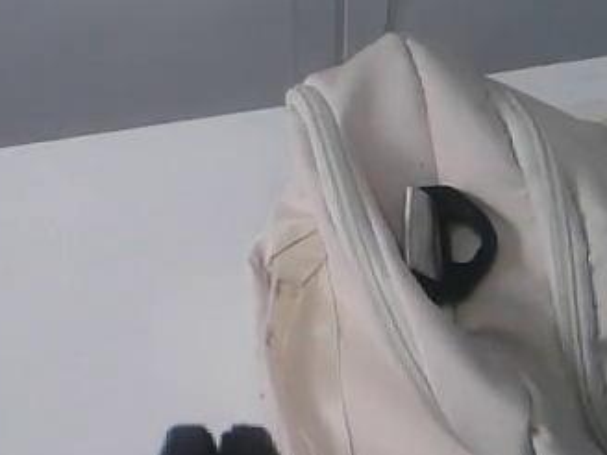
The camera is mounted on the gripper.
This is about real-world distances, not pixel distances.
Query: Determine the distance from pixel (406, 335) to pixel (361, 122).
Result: 103 millimeters
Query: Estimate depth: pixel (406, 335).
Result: 307 millimeters
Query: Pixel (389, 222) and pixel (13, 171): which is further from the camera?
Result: Pixel (13, 171)
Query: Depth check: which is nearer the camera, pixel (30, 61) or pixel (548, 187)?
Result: Pixel (548, 187)
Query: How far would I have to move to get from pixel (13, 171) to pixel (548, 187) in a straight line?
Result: 454 millimeters
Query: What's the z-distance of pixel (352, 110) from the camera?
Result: 377 millimeters
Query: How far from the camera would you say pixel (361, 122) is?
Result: 374 millimeters
